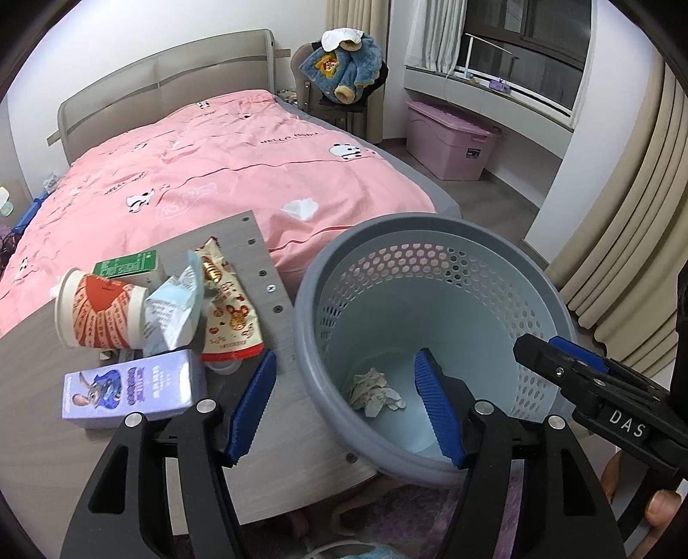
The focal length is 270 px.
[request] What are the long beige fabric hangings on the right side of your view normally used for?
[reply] They are curtains, used to cover a window for privacy and to block light.
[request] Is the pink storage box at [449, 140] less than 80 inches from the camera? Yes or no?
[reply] Yes.
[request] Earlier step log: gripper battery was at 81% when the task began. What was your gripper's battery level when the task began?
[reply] It was 81%.
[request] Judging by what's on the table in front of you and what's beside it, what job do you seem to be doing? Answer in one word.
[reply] Tidying
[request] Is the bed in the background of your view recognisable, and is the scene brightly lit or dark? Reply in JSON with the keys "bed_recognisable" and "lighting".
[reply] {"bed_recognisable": true, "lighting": "bright"}
